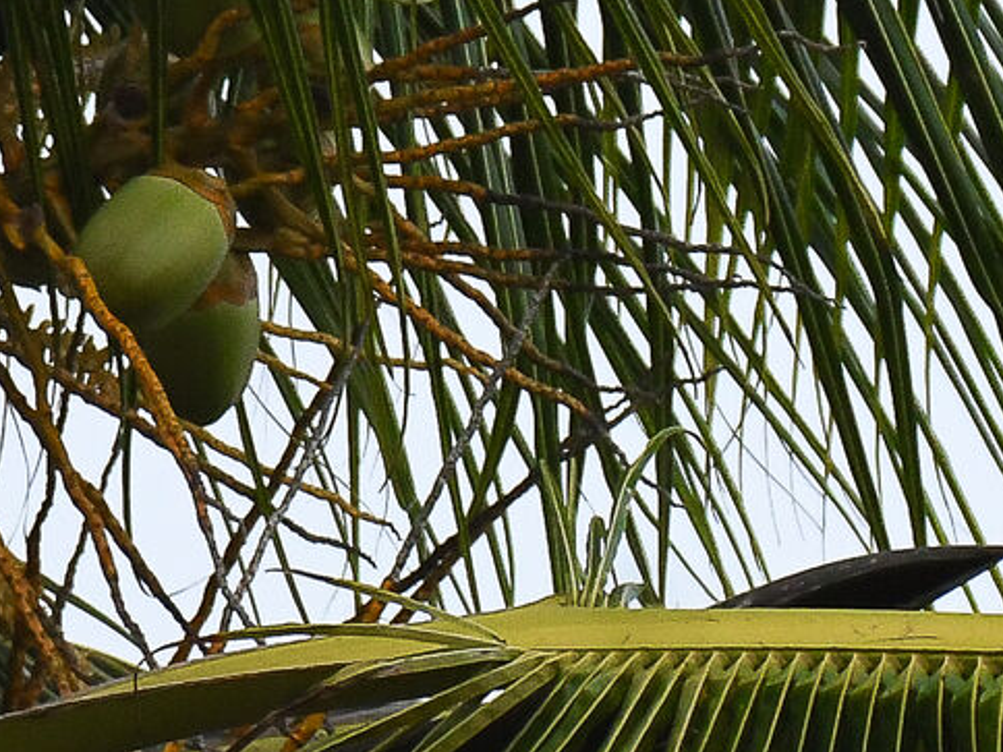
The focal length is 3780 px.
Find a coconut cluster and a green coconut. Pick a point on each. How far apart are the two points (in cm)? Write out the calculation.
Coconut cluster: at (181, 206), depth ≈ 217.9 cm
Green coconut: at (210, 344), depth ≈ 227.4 cm
Gap across the image ≈ 8.2 cm
Depth gap = 227.4 − 217.9 = 9.5 cm
Straight-line distance = √(gap across the image² + depth gap²) = √(8.2² + 9.5²) = 12.5 cm
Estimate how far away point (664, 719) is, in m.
2.058
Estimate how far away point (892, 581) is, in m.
2.144
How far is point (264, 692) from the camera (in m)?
1.986
